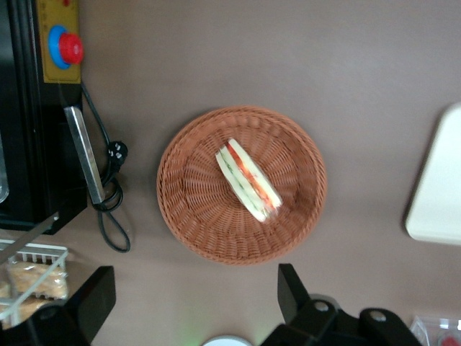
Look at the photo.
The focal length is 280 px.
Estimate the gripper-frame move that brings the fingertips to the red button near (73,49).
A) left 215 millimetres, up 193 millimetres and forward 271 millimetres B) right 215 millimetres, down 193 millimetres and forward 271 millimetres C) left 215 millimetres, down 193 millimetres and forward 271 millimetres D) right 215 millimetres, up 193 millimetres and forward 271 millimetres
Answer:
A
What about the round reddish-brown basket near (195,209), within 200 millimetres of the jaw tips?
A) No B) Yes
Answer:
A
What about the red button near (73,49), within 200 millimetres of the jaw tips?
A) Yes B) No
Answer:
B
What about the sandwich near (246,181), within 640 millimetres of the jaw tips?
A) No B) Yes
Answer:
B
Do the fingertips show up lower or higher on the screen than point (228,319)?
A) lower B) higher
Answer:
B
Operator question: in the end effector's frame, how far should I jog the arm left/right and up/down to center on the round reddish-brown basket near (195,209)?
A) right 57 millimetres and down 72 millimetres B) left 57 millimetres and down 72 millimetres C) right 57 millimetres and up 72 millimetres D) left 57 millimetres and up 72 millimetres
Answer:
B
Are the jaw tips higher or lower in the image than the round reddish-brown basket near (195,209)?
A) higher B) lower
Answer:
B
